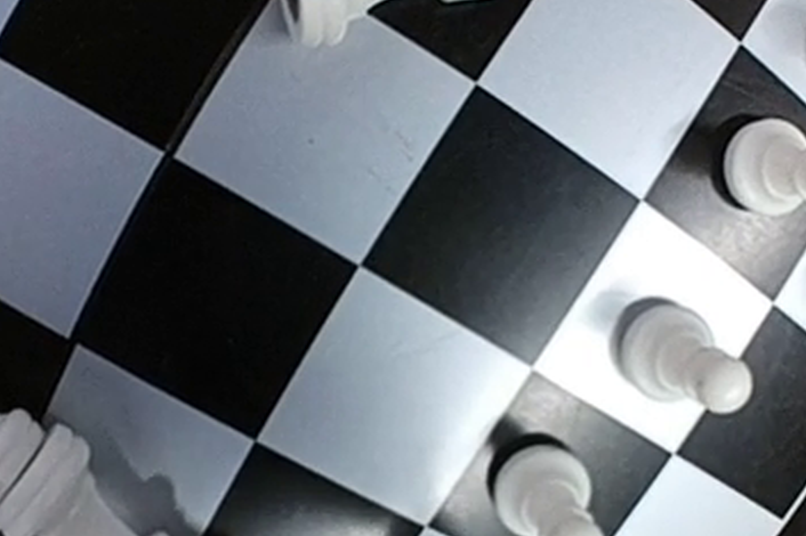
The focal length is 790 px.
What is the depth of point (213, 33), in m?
0.10
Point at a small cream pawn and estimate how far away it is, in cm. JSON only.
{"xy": [672, 356], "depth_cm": 11.6}
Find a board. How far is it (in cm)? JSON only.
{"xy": [302, 277], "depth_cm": 11.2}
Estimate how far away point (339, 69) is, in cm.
10.4
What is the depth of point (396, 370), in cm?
11.9
